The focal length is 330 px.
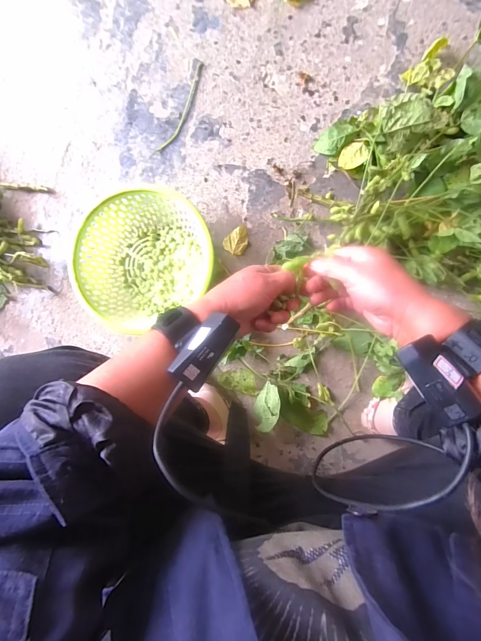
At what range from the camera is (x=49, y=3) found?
75.1cm

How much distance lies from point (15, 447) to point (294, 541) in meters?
0.21

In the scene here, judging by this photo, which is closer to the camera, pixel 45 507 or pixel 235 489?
pixel 45 507

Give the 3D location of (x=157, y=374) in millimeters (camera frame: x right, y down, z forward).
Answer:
(-75, 48, 299)

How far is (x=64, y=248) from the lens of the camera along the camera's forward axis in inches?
29.95

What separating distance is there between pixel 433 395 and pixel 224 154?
635 millimetres

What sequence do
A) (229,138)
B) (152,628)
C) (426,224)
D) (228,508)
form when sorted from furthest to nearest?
(229,138) > (426,224) > (228,508) > (152,628)

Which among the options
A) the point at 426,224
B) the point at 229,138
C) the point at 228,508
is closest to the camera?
the point at 228,508

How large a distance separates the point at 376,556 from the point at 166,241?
0.64 m

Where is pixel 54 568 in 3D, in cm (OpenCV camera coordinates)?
(-10.9, 14.6, 19.5)

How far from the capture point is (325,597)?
187mm

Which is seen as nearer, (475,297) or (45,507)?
(45,507)

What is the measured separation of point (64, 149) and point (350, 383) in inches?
31.78

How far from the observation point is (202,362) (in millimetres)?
283

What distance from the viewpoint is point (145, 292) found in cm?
70.9

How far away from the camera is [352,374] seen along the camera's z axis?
0.66 meters

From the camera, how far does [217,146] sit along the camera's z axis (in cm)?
70.7

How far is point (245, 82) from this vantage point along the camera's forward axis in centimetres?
69.9

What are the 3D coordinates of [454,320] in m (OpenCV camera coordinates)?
(0.185, 0.000, 0.286)

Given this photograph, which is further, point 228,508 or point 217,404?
point 217,404

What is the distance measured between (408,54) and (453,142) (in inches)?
10.69

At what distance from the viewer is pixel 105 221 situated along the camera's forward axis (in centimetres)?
66.8

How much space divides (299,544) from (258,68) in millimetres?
827
